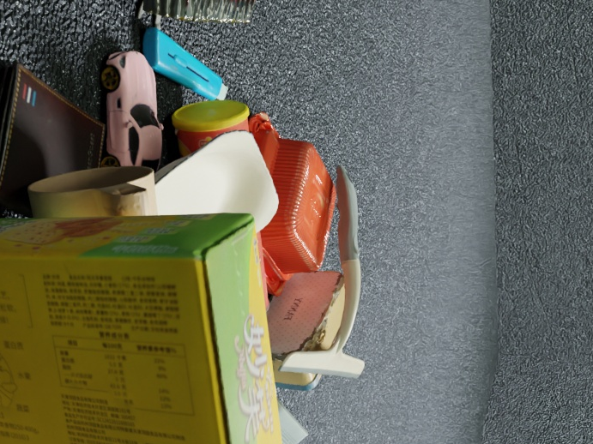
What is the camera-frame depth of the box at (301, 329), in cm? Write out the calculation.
Edges: (306, 272), (306, 390)
Actual size across the view ≈ 14.3 cm
Size in the image = 390 - 272 = 118 px
Focal length ≈ 790 px
Depth = focal length × actual size / size in the image = 790 × 14.3 / 118 = 95.7 cm
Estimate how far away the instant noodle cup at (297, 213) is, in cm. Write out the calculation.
Edges: (256, 113), (276, 294)
Actual size across the view ≈ 20.8 cm
Size in the image = √((276 - 256)² + (294 - 113)²) = 182 px
Depth = focal length × actual size / size in the image = 790 × 20.8 / 182 = 90.3 cm
